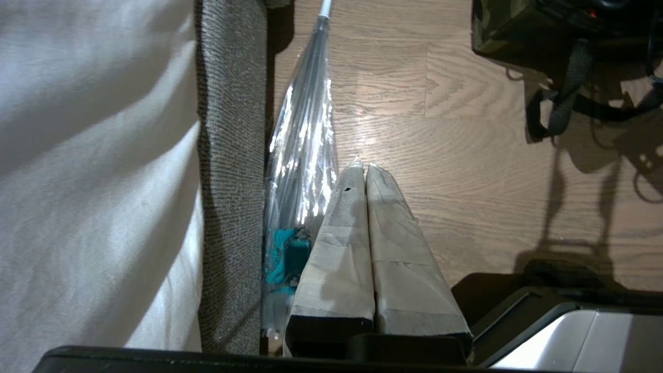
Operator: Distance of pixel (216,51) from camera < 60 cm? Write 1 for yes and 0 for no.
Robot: 1
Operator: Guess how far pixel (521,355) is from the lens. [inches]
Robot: 14.6 in
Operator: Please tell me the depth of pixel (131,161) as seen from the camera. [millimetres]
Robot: 188 mm
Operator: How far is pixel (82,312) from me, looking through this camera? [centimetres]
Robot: 15.0 cm
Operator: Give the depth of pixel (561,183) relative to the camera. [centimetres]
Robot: 58.1 cm
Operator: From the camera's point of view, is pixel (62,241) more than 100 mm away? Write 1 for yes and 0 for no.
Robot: 1
